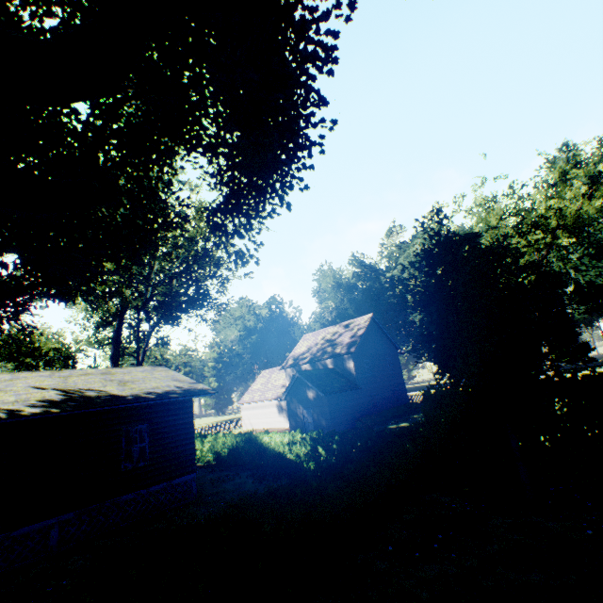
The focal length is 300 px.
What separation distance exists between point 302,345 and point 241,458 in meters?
20.9

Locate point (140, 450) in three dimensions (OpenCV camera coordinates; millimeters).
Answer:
(-9657, 8978, 18125)

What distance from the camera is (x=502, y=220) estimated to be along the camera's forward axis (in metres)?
28.7

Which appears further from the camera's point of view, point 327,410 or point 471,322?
point 327,410

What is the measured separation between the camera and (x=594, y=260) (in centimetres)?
5191

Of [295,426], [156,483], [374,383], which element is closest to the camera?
[156,483]

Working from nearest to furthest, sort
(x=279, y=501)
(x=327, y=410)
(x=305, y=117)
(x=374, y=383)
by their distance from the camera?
(x=279, y=501) < (x=305, y=117) < (x=327, y=410) < (x=374, y=383)

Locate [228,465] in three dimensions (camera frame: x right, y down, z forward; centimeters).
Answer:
(-467, 1051, 1927)

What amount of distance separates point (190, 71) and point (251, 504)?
543 inches

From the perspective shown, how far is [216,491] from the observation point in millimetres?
14305

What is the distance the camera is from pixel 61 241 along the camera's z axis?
13.6 m

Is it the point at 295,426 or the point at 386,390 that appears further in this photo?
the point at 386,390

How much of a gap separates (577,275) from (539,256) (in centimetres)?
2398

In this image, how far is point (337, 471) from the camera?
8039 millimetres

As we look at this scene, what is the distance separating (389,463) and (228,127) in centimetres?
1183

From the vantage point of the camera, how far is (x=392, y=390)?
34.6 metres

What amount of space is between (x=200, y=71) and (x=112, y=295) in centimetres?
1771

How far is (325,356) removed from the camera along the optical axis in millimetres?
33156

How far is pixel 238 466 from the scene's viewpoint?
18.3 metres

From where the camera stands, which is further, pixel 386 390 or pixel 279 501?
pixel 386 390

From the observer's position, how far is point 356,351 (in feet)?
104

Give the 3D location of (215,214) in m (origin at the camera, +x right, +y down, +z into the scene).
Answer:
(-3.56, -3.60, 12.45)

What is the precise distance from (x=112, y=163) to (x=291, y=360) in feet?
95.2
